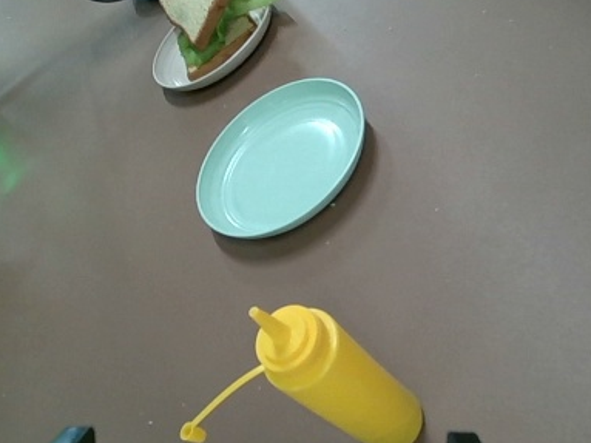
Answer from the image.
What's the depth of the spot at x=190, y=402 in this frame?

Looks like 52.4 cm.

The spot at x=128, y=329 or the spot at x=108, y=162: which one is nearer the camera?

It's the spot at x=128, y=329.

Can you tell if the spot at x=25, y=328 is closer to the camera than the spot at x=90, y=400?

No.

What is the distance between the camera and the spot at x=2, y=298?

The camera is 78.2 cm from the spot at x=2, y=298.

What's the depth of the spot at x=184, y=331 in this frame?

Close to 57.6 cm.

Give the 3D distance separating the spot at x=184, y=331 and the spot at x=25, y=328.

About 25.9 cm, straight-line.

